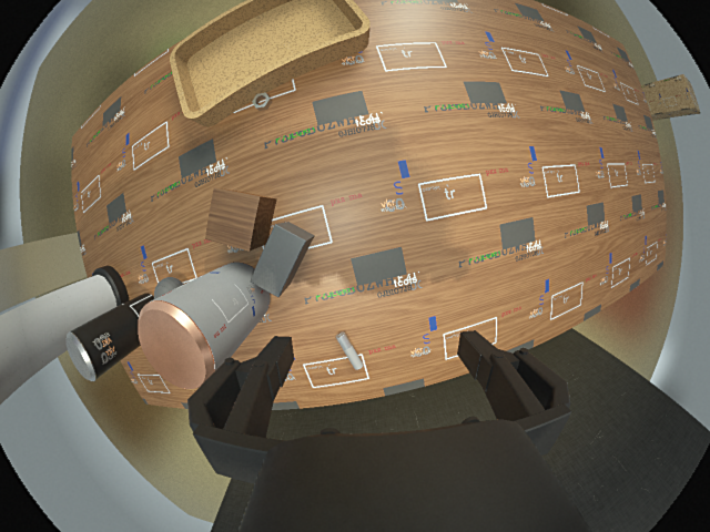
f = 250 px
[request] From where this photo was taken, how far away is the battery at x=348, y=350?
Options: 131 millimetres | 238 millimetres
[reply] 238 millimetres
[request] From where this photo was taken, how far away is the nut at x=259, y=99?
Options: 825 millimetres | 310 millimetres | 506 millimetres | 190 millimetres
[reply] 190 millimetres
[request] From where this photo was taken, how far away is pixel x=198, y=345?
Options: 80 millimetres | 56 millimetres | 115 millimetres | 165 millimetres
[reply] 115 millimetres
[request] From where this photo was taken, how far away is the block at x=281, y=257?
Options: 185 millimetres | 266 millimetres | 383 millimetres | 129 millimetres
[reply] 185 millimetres
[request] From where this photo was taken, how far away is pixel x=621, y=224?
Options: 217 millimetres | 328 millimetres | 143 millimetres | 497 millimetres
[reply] 217 millimetres
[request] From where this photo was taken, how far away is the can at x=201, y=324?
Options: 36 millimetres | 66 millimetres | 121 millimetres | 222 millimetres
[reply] 121 millimetres
